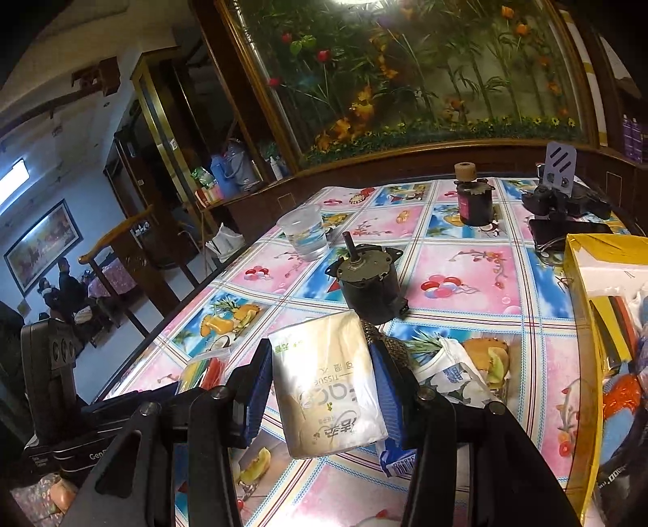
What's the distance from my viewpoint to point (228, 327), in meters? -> 0.332 meters
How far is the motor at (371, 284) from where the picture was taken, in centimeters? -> 21.8 centimeters
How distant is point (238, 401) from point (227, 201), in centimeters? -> 190.5 centimeters
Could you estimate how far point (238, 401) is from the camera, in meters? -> 0.074 meters
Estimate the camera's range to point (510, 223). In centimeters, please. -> 29.1 centimeters
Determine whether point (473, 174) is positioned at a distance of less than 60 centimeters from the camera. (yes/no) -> Yes
